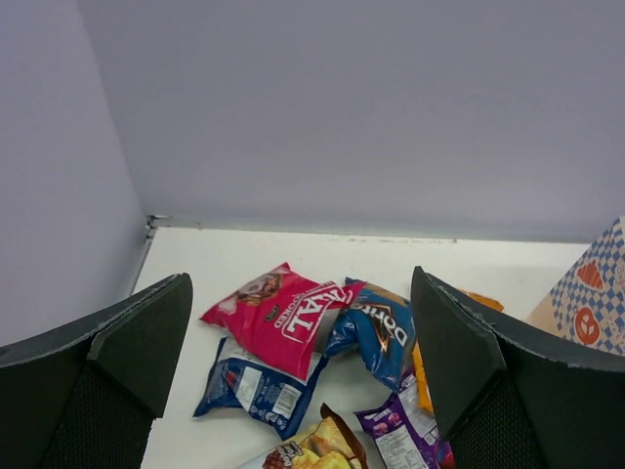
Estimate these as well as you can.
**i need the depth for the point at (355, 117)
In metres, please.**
0.682m

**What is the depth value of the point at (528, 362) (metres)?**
0.072m

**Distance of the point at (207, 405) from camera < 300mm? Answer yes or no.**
no

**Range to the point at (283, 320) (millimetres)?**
553mm

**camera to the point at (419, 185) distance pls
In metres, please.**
0.797m

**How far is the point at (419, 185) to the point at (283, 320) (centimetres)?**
42.6cm

